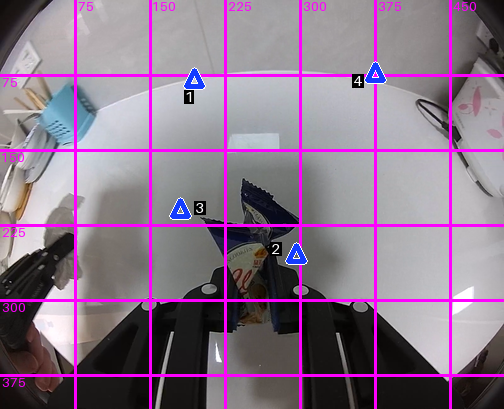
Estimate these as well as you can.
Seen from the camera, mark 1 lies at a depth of 293 millimeters.
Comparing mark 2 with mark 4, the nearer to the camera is mark 2.
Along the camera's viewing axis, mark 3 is 202 millimeters out.
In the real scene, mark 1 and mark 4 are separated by 340 millimeters, point to point.
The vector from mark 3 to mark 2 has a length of 130 millimeters.
